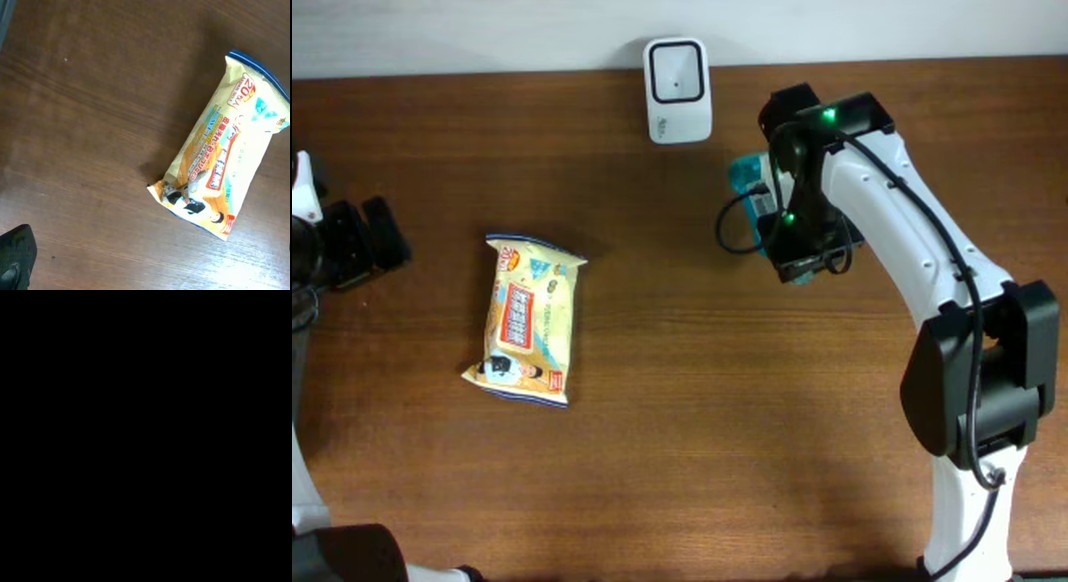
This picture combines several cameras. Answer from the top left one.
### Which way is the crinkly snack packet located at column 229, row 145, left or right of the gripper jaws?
Right

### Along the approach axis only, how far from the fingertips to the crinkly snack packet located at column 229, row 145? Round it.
Around 22 centimeters

